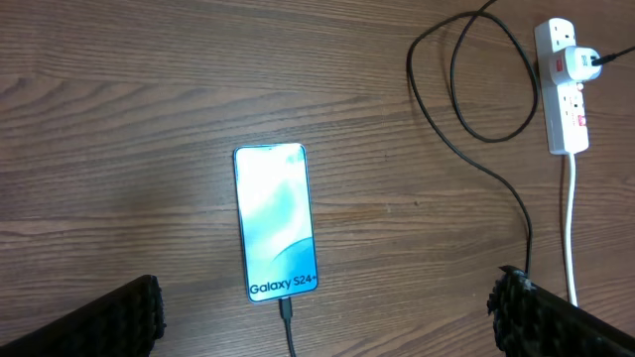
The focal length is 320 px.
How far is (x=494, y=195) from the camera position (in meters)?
0.453

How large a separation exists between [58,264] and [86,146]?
0.105m

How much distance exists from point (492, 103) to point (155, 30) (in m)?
0.441

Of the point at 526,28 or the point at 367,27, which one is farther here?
the point at 526,28

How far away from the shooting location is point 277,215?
336 mm

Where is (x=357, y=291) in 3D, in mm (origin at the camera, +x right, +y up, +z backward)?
(45, -129, -370)

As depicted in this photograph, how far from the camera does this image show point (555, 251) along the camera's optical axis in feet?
1.604

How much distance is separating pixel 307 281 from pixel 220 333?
0.324 ft

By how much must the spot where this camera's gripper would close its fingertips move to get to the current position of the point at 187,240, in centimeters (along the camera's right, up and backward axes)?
(-12.6, -2.6, -21.6)

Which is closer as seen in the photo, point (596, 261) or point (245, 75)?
point (245, 75)

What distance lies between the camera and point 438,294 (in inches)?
16.09

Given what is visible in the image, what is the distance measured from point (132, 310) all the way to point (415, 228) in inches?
14.47

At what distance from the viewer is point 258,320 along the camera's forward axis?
1.083 feet

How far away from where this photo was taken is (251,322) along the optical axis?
1.075ft

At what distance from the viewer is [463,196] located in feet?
1.423

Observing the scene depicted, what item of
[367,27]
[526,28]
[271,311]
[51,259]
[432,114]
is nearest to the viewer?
[51,259]

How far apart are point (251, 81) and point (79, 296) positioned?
0.842ft

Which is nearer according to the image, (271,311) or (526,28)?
(271,311)

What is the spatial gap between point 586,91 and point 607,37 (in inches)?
4.85

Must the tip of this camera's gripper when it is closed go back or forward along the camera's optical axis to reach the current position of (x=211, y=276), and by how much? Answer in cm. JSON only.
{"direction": "forward", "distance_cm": 22.2}

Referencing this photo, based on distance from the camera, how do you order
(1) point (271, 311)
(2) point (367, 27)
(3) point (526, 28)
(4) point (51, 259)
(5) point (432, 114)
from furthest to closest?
(3) point (526, 28), (5) point (432, 114), (2) point (367, 27), (1) point (271, 311), (4) point (51, 259)

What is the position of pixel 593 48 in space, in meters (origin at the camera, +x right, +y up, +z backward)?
(0.479, 0.228, -0.555)

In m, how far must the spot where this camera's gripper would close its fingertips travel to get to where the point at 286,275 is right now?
0.251

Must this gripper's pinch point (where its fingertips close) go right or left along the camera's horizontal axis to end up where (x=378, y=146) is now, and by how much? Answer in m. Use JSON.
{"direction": "right", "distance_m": 0.074}

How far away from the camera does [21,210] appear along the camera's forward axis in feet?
0.882

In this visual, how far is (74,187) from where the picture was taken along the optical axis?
11.14 inches

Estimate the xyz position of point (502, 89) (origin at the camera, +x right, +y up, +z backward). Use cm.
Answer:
(27.3, 13.2, -47.4)
